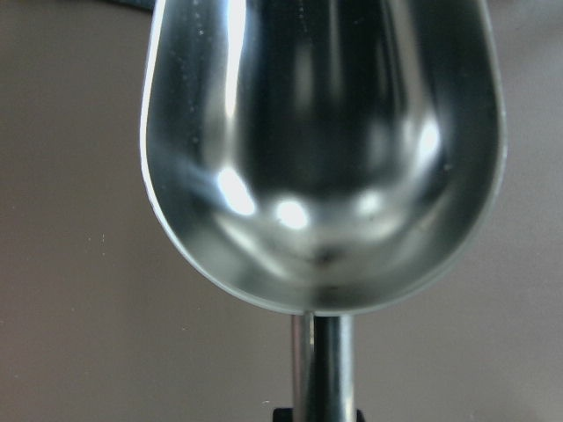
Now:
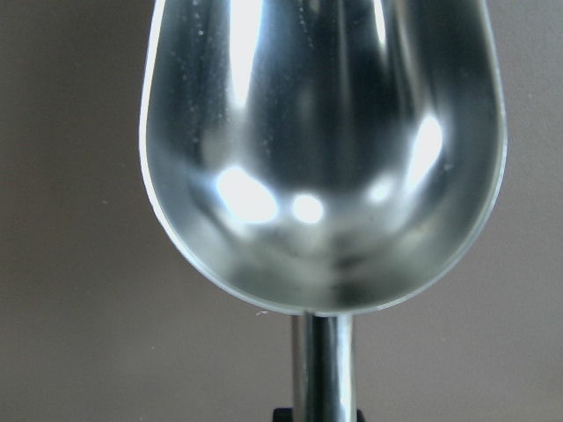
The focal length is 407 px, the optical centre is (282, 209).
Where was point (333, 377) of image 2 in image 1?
moved
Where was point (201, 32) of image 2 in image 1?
moved
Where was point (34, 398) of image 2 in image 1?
out of view
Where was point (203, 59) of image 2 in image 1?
moved
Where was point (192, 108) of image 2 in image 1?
moved
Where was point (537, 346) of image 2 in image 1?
out of view
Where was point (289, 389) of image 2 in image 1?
out of view
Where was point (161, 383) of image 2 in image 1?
out of view
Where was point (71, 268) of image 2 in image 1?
[150, 358]
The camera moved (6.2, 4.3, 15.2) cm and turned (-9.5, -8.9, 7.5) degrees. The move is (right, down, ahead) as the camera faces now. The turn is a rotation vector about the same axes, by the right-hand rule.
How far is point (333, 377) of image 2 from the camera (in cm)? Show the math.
Same point in image 1: it moved, so can't triangulate
Depth ≈ 10.3 cm
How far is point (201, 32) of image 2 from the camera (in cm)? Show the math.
Same point in image 1: it moved, so can't triangulate
Depth ≈ 12.8 cm
